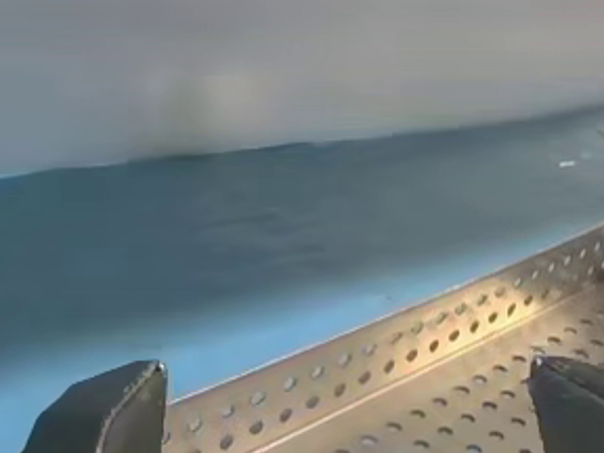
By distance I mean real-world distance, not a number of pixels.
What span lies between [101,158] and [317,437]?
1.033ft

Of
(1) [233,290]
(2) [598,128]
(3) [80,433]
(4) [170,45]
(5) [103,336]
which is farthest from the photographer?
(2) [598,128]

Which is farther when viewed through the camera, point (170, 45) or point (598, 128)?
point (598, 128)

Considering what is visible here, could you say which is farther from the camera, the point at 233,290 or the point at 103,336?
the point at 233,290

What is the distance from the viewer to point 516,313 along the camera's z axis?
16.20 inches

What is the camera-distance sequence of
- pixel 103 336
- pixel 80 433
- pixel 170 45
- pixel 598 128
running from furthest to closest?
pixel 598 128 → pixel 170 45 → pixel 103 336 → pixel 80 433

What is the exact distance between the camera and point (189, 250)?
1.545 feet

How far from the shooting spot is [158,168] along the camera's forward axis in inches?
23.40

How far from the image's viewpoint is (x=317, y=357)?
31.6 centimetres

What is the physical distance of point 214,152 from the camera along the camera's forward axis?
61.9cm

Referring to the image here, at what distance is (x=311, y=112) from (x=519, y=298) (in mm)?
294

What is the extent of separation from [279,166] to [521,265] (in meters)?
0.251

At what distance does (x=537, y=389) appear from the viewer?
10.5 cm

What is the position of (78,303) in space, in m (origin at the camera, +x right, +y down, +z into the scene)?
(-0.112, 0.039, 0.405)

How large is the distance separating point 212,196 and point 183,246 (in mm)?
82

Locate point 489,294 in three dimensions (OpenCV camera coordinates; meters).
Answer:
(0.087, 0.033, 0.389)

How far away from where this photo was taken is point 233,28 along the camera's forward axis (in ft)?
1.919

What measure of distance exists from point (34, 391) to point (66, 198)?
0.222m

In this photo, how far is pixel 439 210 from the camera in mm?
550

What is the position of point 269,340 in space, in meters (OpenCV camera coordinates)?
(-0.016, 0.054, 0.384)

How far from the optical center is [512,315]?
0.409 m

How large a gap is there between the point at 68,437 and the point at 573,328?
14.76 inches

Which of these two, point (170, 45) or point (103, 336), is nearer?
point (103, 336)
